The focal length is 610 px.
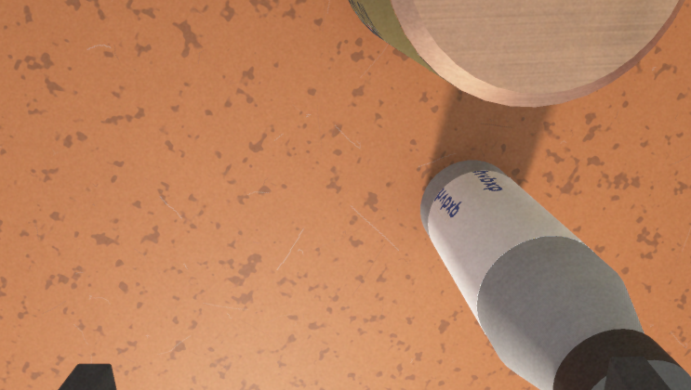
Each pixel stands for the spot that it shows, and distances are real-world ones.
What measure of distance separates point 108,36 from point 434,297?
0.177 m

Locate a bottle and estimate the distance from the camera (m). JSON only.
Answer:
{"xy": [538, 288], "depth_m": 0.170}

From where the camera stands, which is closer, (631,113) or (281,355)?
(631,113)

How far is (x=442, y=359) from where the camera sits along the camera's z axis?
0.298 m

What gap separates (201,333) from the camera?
0.914 feet

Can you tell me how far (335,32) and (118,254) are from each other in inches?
5.10

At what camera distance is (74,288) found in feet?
0.867

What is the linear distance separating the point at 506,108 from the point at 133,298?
0.180m

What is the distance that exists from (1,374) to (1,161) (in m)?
0.100

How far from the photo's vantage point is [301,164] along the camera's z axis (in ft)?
0.841

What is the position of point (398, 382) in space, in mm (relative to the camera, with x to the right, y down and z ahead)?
(26, 91, 299)

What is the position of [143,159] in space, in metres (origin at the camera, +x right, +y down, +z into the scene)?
(-0.081, -0.014, 0.248)

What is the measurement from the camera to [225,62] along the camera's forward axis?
23.9cm

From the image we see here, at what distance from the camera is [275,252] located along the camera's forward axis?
269 millimetres

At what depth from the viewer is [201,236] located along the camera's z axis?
26.2 centimetres

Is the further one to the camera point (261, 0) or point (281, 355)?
point (281, 355)

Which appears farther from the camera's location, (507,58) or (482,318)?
(482,318)

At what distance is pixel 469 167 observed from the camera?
25.5 centimetres
